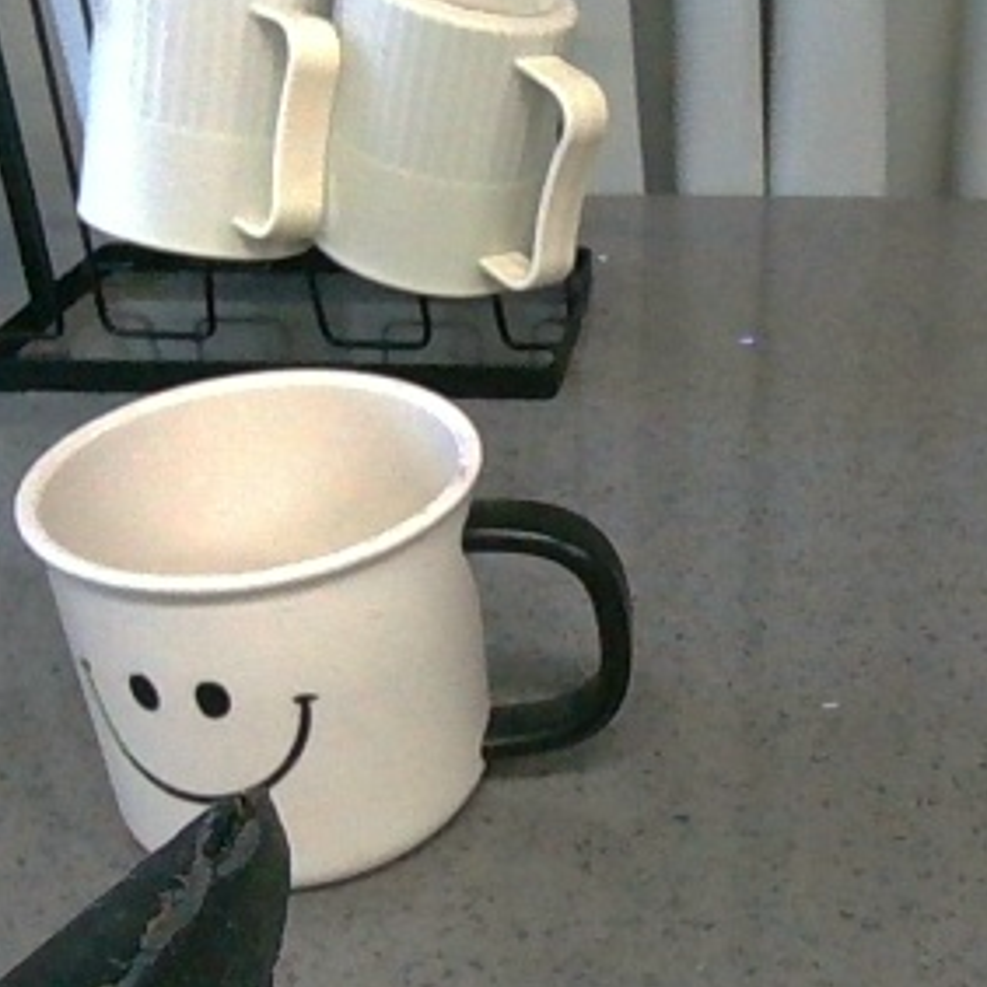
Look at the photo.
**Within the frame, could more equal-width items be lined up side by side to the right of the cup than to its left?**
yes

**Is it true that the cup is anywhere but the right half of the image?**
yes

